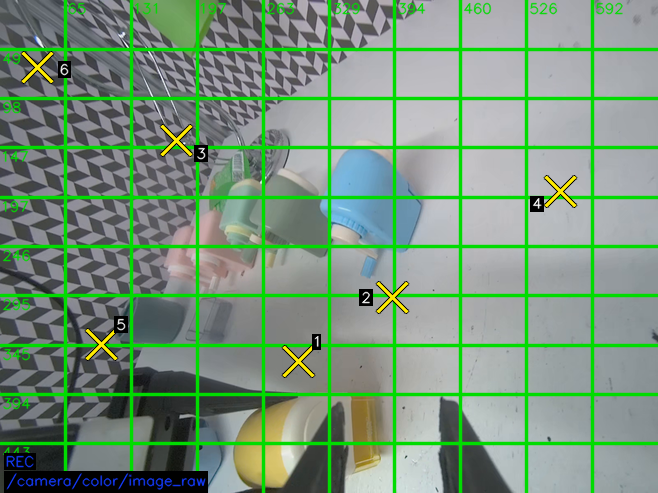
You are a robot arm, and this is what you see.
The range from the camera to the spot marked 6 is 24.9 inches.
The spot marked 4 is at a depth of 7.2 inches.
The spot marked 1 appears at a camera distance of 11.4 inches.
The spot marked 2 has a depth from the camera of 9.6 inches.
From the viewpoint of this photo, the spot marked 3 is 31.3 inches away.
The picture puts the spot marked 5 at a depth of 25.6 inches.
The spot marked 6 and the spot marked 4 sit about 35.7 inches from each other.
